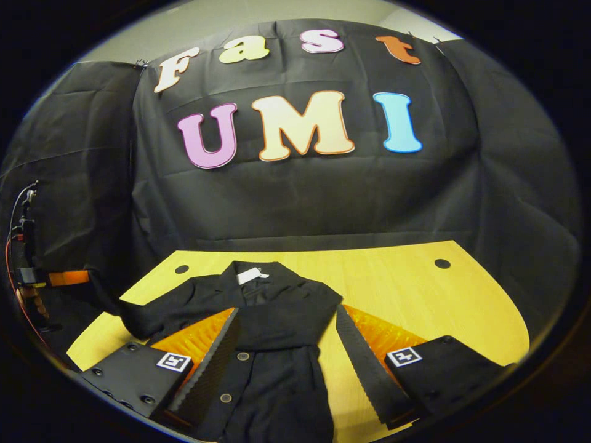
[request] Compute the depth of the surface at 405,199 in camera coordinates. Use inches. Use a full sentence.
[reply] The distance from the camera to the surface at 405,199 is 29.1 inches.
[request] the surface at 362,277 vs the surface at 291,131, which is further away
Use a full sentence.
[reply] Of the surface at 362,277 and the surface at 291,131, the camera is farther from the surface at 291,131.
[request] The surface at 130,238 or the surface at 132,294, farther from camera? Use a full sentence.
[reply] Of the surface at 130,238 and the surface at 132,294, the more remote from the camera is the surface at 130,238.
[request] Estimate how far from the lens the surface at 166,259 is. Use inches. Tell me briefly.
[reply] The surface at 166,259 sits 27.1 inches from the camera.
[request] please estimate depth for the surface at 331,261
Use inches. Use a full sentence.
[reply] The range from the camera to the surface at 331,261 is 23.3 inches.
